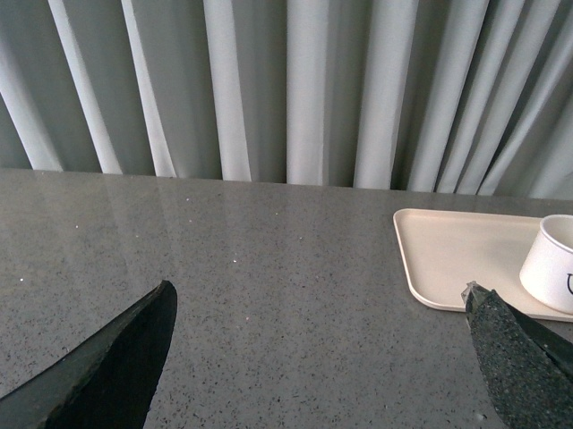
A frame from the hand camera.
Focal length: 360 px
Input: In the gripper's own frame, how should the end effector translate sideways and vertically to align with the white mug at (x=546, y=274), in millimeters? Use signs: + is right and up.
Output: [283, -181]
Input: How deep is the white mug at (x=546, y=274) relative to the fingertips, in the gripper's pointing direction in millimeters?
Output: 233
